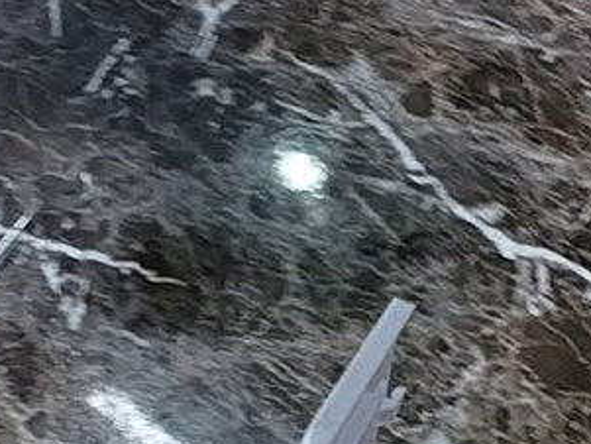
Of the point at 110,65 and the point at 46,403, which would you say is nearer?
the point at 46,403

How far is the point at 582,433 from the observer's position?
0.778 ft

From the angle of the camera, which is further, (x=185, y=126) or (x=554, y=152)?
(x=185, y=126)

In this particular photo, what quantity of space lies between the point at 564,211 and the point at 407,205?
0.217 ft

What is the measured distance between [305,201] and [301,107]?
4.5cm

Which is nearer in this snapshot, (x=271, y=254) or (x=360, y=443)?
(x=360, y=443)

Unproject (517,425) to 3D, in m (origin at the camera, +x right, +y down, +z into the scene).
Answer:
(0.087, 0.080, 0.248)

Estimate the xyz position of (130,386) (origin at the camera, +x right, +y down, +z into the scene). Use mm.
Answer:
(-81, 81, 318)

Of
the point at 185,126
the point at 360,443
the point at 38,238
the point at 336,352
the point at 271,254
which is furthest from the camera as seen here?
the point at 38,238

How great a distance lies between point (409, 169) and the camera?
11.22 inches

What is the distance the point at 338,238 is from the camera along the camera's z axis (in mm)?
291

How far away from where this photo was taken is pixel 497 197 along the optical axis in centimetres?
26.8

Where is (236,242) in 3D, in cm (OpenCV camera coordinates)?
(-2.7, 1.0, 31.0)

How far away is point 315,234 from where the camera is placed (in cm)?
29.6

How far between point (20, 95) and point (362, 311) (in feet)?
0.832

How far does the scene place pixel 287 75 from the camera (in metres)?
0.317

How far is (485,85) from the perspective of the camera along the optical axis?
279 mm

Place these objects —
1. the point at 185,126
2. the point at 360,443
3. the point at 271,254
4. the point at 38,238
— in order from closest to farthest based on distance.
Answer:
1. the point at 360,443
2. the point at 271,254
3. the point at 185,126
4. the point at 38,238

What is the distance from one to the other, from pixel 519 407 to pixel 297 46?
7.63 inches

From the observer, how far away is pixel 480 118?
277 millimetres

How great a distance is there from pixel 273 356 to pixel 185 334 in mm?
47

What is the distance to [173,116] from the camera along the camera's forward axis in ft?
1.111

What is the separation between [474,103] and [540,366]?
0.114m
